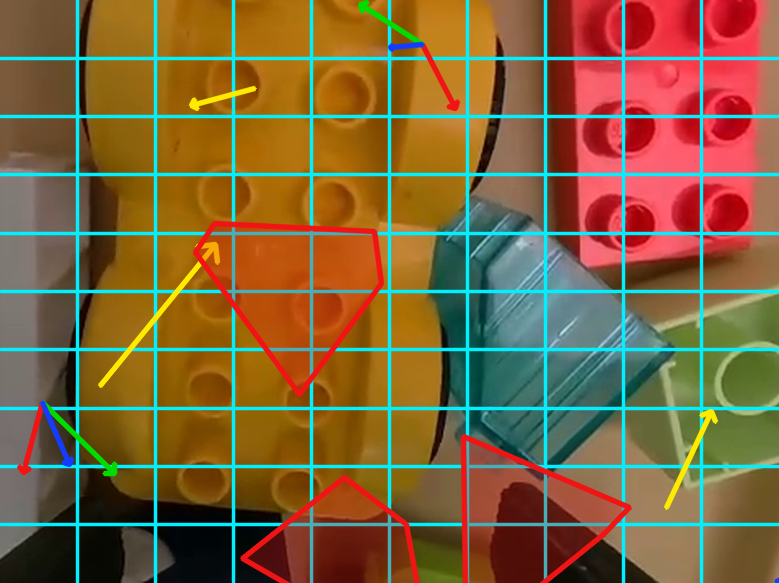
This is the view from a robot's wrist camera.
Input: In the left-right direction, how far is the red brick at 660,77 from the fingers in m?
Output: The off-center distance of the red brick at 660,77 from the gripper centerline is 0.060 m right.
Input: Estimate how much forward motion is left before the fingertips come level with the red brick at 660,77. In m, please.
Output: Along the tool axis, the red brick at 660,77 sits beyond the tool tip by 0.044 m.
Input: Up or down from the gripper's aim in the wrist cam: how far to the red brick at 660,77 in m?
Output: For the arm to point straight at the red brick at 660,77, its up/down shift in the gripper's own frame is 0.058 m up.
